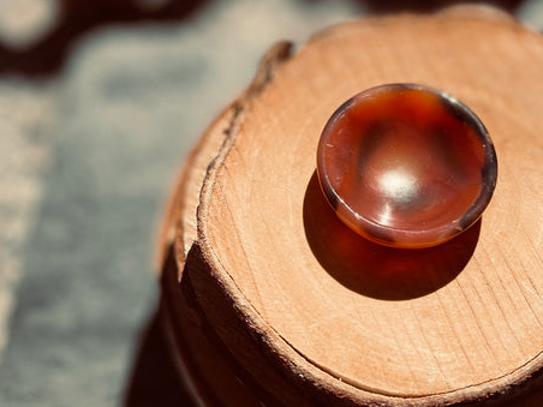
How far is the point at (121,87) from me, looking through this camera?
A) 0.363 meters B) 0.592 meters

A) 0.363 meters

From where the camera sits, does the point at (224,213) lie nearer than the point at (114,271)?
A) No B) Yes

B) Yes

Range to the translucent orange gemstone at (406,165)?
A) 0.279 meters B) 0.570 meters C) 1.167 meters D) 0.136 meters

A) 0.279 meters

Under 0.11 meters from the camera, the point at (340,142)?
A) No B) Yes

A) No

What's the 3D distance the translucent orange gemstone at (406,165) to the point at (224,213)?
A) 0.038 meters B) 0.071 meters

A) 0.038 meters

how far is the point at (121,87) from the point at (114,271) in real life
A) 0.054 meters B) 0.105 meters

A) 0.054 meters

